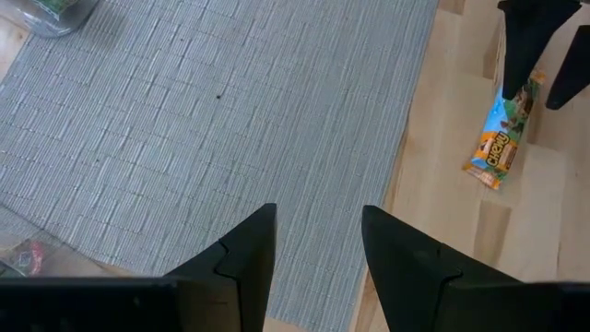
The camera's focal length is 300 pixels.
Q1. does the camera sit more than 20 in from the point at column 220, row 116
A1. No

Q2. Camera distance of the point at column 368, row 237 in inches? No need to be exact.
A2. Approximately 4 in.

Q3. What's the depth to the point at column 171, row 239 in inches? No need to be exact.
A3. Somewhere near 10 in.

Q4. Depth of the point at column 575, row 204 from the viewer in inches? No need to be exact.
A4. Around 12 in.

Q5. Report the point-to-point distance between the point at column 220, row 116 and the point at column 106, row 99. (in inches) No need to be exact.
A5. About 4 in apart.

Q6. Depth to the point at column 106, row 99, please. (in inches) No need to be exact.
A6. Roughly 11 in.

Q7. What's the distance to the point at column 174, row 35 from the camera position in inches? No need to be exact.
A7. Roughly 11 in.

Q8. Is the point at column 14, row 103 less than 7.3 in from the camera?
A8. No

